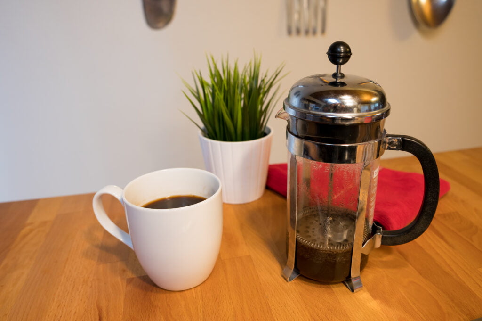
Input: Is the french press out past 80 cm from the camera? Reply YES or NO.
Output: NO
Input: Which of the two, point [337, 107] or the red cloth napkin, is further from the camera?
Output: The red cloth napkin
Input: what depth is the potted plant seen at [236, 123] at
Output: 63.3 cm
